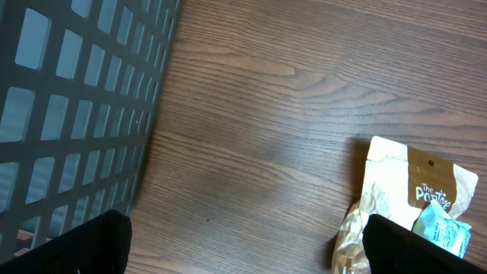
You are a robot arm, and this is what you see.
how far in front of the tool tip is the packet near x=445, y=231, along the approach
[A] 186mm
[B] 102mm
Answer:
[B]
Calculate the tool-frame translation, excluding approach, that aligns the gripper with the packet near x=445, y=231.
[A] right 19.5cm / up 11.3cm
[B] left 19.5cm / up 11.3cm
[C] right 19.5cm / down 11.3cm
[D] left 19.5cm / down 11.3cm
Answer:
[C]
